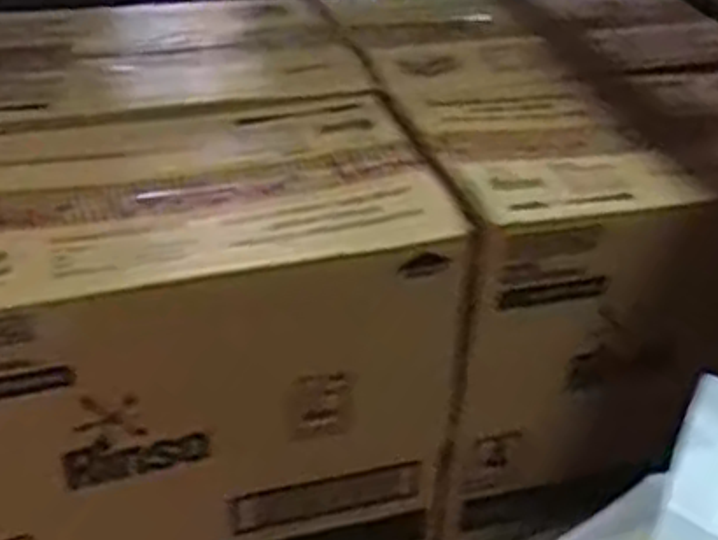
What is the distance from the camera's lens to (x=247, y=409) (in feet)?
2.581

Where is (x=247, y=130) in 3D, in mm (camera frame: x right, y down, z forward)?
(-89, -112, 863)

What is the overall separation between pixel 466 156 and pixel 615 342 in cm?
19.8

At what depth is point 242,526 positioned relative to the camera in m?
0.858

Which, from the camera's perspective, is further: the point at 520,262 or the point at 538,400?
the point at 538,400

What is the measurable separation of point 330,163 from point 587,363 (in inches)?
10.59

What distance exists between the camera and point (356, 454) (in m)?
0.847

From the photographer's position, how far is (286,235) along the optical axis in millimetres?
743

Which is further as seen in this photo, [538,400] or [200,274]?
[538,400]

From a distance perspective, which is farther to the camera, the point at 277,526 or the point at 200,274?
the point at 277,526

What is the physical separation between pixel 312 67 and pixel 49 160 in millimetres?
264

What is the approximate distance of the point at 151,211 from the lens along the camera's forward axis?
76.7 centimetres

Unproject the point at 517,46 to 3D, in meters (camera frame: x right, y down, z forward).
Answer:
(0.152, -0.213, 1.012)

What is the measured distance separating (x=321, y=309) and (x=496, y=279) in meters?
0.134

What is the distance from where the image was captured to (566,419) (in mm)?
890

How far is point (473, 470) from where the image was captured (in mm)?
889

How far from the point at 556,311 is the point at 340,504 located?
238mm

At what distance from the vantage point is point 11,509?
765 millimetres

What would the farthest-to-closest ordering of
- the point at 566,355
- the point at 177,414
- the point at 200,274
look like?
the point at 566,355, the point at 177,414, the point at 200,274

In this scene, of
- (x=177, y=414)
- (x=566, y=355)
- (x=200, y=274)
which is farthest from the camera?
(x=566, y=355)

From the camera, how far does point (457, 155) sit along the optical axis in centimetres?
83.2

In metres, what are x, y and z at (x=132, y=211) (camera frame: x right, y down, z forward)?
(-0.160, -0.041, 0.763)

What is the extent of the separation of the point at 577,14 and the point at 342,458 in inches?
21.08
